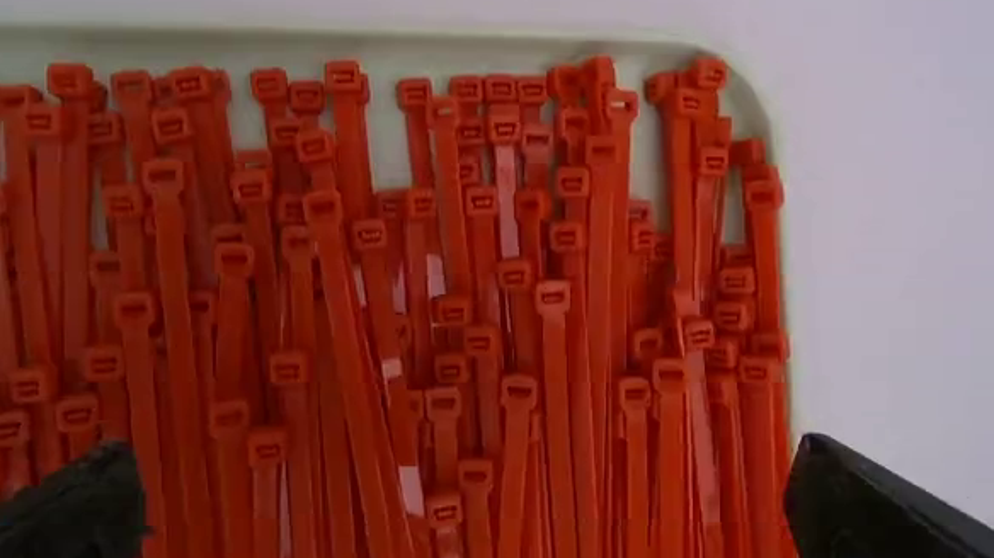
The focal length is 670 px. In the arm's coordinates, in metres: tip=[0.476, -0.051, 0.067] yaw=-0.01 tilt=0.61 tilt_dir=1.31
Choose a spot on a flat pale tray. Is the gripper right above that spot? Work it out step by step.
Flat pale tray: pixel (329, 38)
Where the gripper would land: (413, 404)
Error right in the picture ≈ -0.024 m
Error up in the picture ≈ 0.097 m
Picture right, in the arm's axes = (cos(yaw), sin(yaw)) = (cos(-0.01), sin(-0.01)) = (1.000, -0.010)
Picture up, in the arm's axes = (-sin(yaw), cos(yaw)) = (0.010, 1.000)
Move = error right × picture right + error up × picture up = -0.024 × (1.000, -0.010) + 0.097 × (0.010, 1.000) = (-0.023, 0.097) m
Target = tip + move = (0.476, -0.051) + (-0.023, 0.097) = (0.453, 0.046) m
Length of the move = √((-0.023)² + 0.097²) = 0.100 m
Lined up (within 0.02 m)? 0.100 ≥ 0.02, so no
